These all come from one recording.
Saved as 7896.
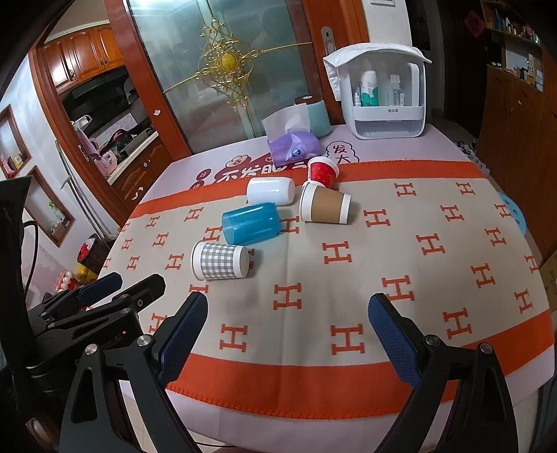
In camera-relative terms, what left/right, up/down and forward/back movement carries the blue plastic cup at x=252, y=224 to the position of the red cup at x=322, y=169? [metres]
right: 0.138 meters, up: 0.120 meters, forward: 0.039 meters
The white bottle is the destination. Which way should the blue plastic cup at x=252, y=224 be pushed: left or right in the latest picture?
right
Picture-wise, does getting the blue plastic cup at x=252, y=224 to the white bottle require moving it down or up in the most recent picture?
up
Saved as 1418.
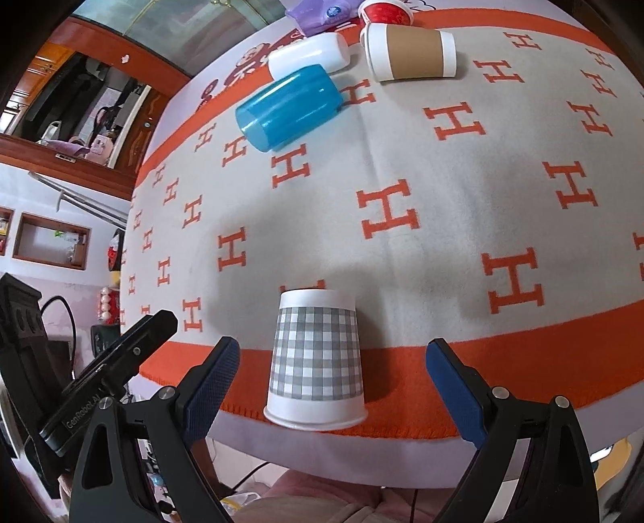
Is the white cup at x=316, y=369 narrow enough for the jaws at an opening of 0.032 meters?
no
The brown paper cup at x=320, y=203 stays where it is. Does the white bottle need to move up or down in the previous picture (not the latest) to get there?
down
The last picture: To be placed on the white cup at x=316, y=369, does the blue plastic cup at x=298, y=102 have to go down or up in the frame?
down
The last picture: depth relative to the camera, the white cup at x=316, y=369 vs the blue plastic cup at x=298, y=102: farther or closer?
closer
